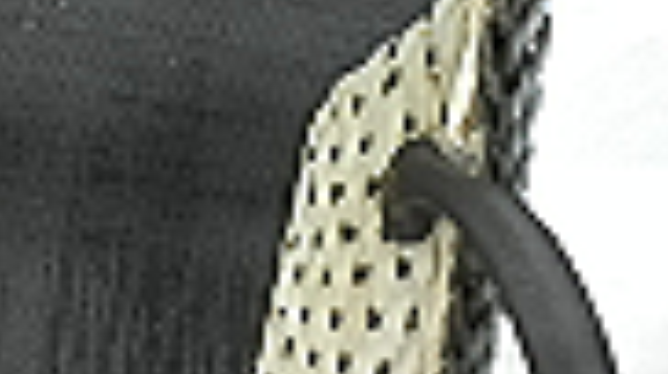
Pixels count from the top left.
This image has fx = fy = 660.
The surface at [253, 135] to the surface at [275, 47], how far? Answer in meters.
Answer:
0.086 meters
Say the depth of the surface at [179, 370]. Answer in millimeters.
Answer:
546 millimeters
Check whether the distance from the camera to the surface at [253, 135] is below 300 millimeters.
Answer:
no
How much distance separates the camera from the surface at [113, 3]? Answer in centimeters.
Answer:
57.0 centimeters
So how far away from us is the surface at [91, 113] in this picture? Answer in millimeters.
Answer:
551 millimeters
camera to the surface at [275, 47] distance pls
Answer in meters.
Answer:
0.617 meters
